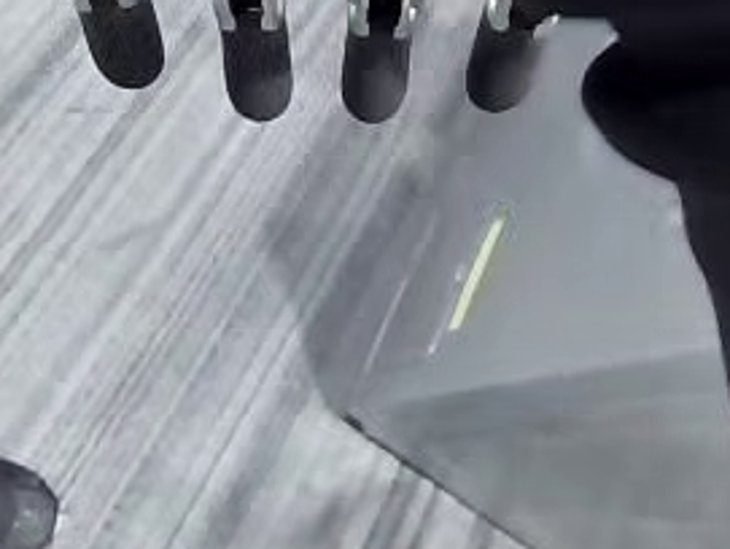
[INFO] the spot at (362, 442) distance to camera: 65 centimetres
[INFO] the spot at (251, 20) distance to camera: 17 centimetres
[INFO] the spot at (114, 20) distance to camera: 16 centimetres
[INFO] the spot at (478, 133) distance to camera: 76 centimetres
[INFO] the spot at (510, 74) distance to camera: 16 centimetres
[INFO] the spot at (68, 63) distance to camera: 62 centimetres
